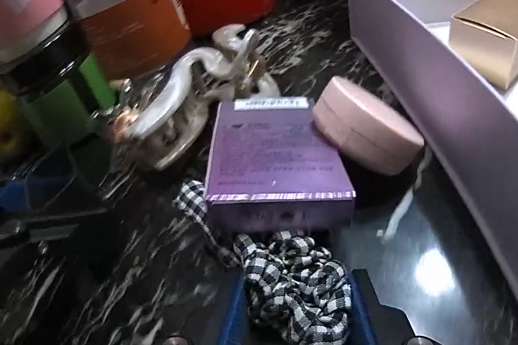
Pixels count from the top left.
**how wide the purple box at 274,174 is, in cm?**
5.0 cm.

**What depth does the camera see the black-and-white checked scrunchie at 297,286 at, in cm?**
11.8 cm.

